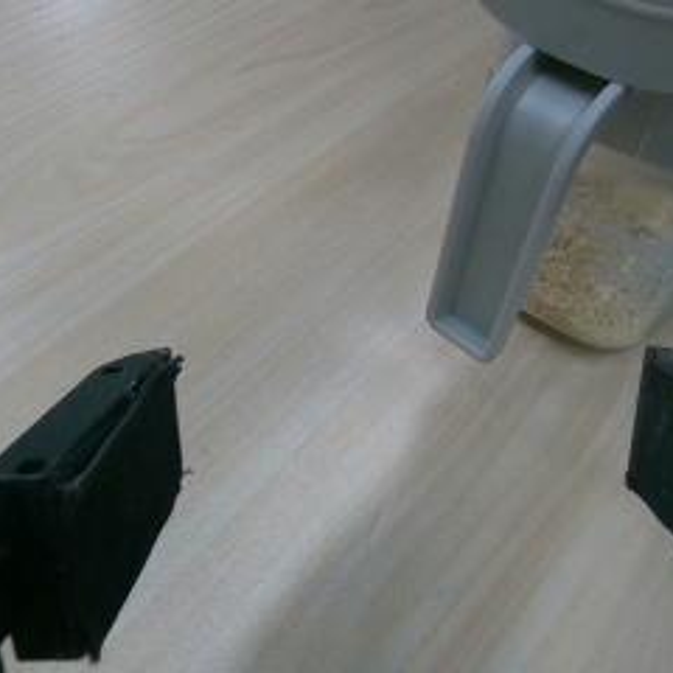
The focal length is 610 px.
- the grey handle real-world length (centimeters): 7
- the grey handle measured width (centimeters): 2
- sensor-to-grey handle distance (centimeters): 12
